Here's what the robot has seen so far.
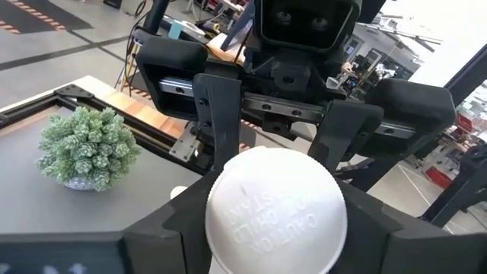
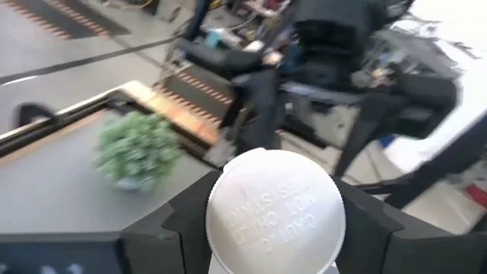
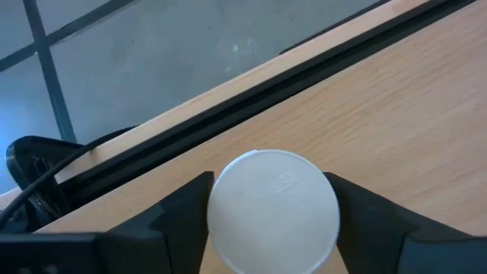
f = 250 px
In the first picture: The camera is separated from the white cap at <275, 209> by 7.2 cm.
